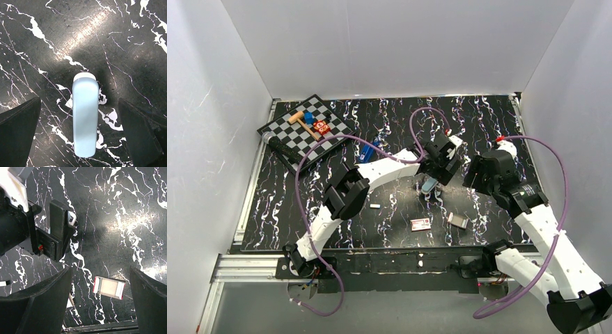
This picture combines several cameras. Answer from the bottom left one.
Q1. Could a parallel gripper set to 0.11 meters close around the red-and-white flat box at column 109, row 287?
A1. Yes

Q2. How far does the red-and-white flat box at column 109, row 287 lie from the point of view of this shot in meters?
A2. Approx. 0.315 meters

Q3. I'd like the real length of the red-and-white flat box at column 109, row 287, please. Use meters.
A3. Approx. 0.067 meters

